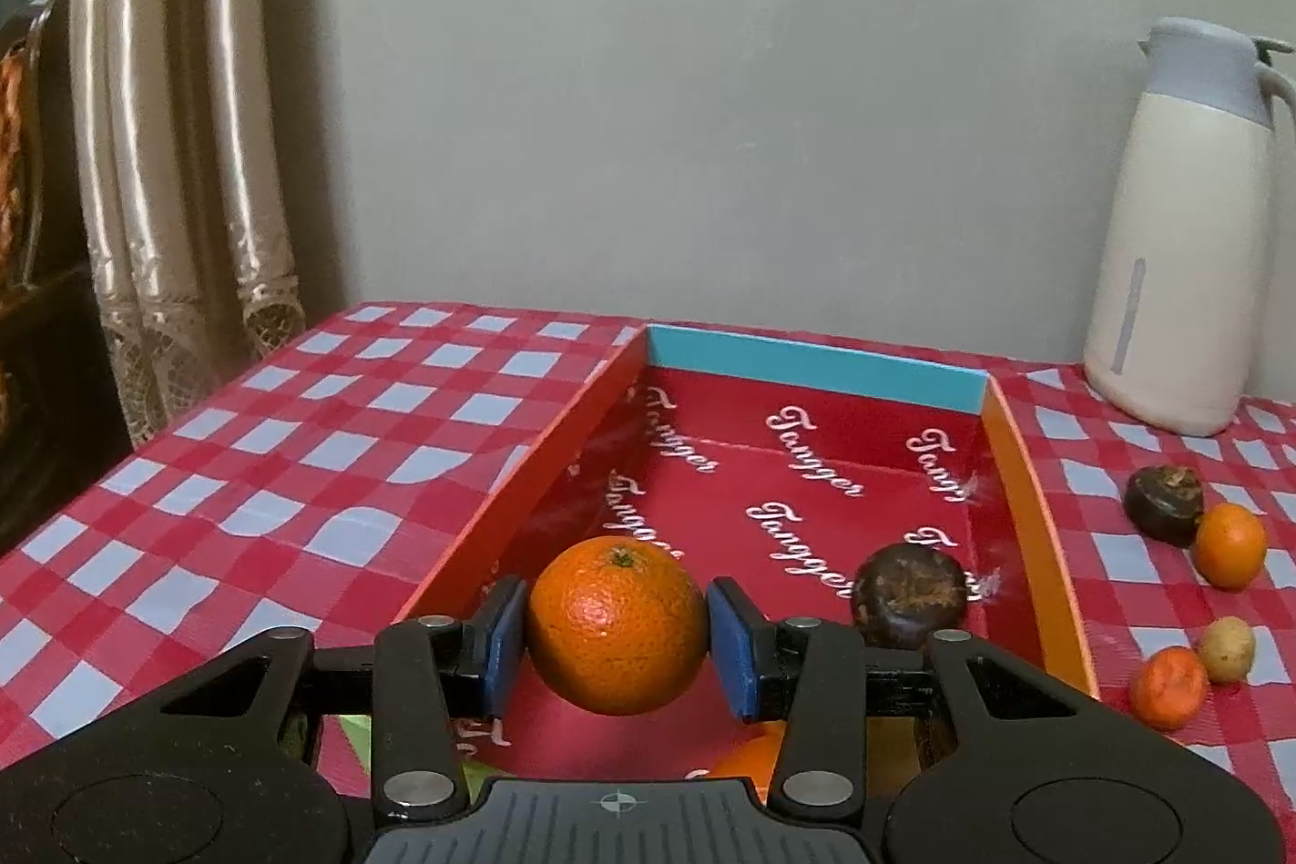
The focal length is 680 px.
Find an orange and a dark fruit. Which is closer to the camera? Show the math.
Orange: at (617, 631), depth ≈ 12.4 cm
Dark fruit: at (1163, 495), depth ≈ 24.5 cm
Depths: 12.4 < 24.5
Closer to the camera: orange
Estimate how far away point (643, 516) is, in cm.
28.2
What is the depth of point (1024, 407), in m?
0.37
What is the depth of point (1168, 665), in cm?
16.3
